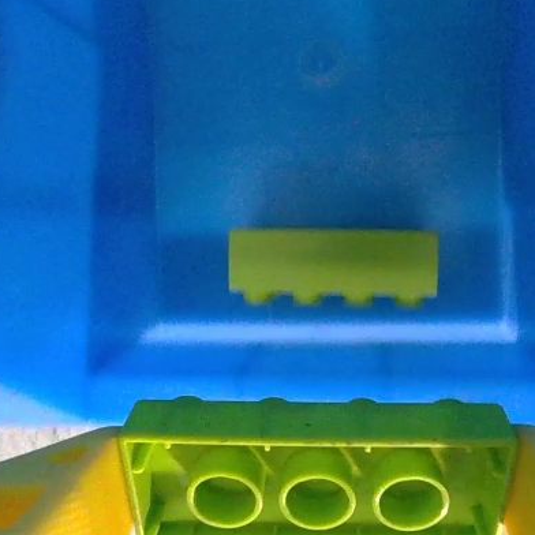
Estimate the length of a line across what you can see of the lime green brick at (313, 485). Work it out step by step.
Actual size ≈ 6.2 cm
Edges: (128, 484), (506, 487)
Apparent size = √((506 − 128)² + (487 − 484)²) = 378 px
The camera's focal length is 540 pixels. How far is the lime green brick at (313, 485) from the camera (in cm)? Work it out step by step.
Depth = focal length × actual size / apparent size = 540 × 6.2 / 378 = 8.9 cm
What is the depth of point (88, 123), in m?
0.153
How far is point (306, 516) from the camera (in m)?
0.091
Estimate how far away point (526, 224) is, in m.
0.173
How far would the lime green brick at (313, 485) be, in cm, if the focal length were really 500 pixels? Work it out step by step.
Depth = focal length × actual size / apparent size = 500 × 6.2 / 378 = 8.2 cm
